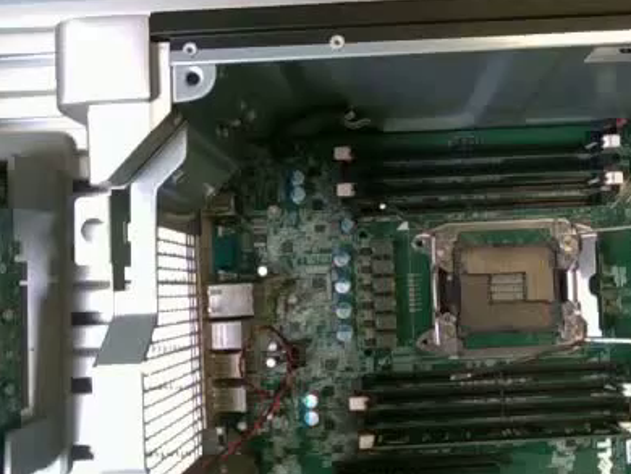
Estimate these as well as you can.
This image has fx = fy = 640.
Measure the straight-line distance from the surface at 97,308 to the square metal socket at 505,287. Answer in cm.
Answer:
24.2 cm.
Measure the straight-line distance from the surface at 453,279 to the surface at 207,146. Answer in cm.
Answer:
15.8 cm.
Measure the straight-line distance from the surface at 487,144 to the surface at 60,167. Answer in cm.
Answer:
25.5 cm.
